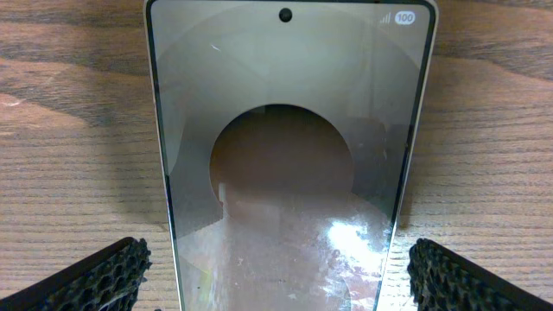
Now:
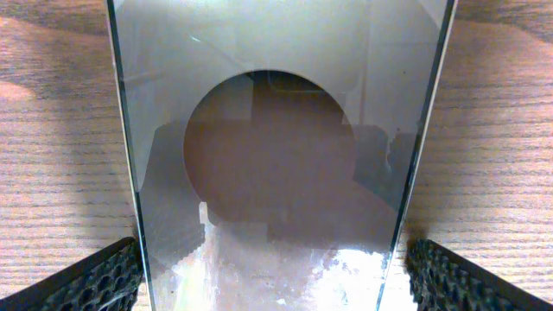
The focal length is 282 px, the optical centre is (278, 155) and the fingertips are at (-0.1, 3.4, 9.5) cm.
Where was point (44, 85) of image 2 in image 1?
[95, 115]
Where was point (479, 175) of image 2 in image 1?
[464, 186]
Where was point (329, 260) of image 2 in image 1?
[333, 260]
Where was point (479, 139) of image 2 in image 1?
[462, 155]
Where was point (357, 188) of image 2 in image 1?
[355, 199]
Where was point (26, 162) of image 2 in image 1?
[78, 178]
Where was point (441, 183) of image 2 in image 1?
[431, 193]
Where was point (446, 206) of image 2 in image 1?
[436, 213]
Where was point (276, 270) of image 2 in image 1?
[287, 268]
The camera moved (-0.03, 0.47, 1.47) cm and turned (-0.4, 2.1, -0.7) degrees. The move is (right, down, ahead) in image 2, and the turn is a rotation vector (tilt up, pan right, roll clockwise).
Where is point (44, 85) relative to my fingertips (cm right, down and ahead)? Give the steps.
In image 1: (95, 115)
Lens distortion: small
With the camera's turn undone = (95, 115) rotated by (0.4, -2.1, 0.7) degrees = (80, 110)
Disparity in x = 80 − 44 = 36 px
Pixels from centre = 80 − 278 = -198 px
Depth = (focal length × move right − pixels from centre × move ahead) / disparity = (282 × (-0.03) − (-198) × 1.47) / 36 = (-8.46 − (-291.06)) / 36 = 282.6 / 36 = 7.9 cm
Right of the camera = (x − centre x) × depth / focal length = (44 − 278) × 7.9 / 282 = -6.6 cm
Down from the camera = (y − centre y) × depth / focal length = (85 − 155) × 7.9 / 282 = -2.0 cm
Offset = (right, down, depth) − fingertips = (-6.6, -2.0, 7.9) − (-0.1, 3.4, 9.5) = (-6.5, -5.4, -1.6) cm
If I closed now, would that point be between the fingertips? no
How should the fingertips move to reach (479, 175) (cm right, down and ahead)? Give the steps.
In image 1: (464, 186)
Lens distortion: small
With the camera's turn undone = (464, 186) rotated by (0.4, -2.1, 0.7) degrees = (449, 185)
Disparity in x = 449 − 479 = -30 px
Pixels from centre = 449 − 278 = 171 px
Depth = (focal length × move right − pixels from centre × move ahead) / disparity = (282 × (-0.03) − 171 × 1.47) / (-30) = (-8.46 − 251.37) / (-30) = -259.83 / (-30) = 8.7 cm
Right of the camera = (x − centre x) × depth / focal length = (479 − 278) × 8.7 / 282 = 6.2 cm
Down from the camera = (y − centre y) × depth / focal length = (175 − 155) × 8.7 / 282 = 0.6 cm
Offset = (right, down, depth) − fingertips = (6.2, 0.6, 8.7) − (-0.1, 3.4, 9.5) = (6.3, -2.8, -0.8) cm
If I closed now, would that point be between the fingertips? no
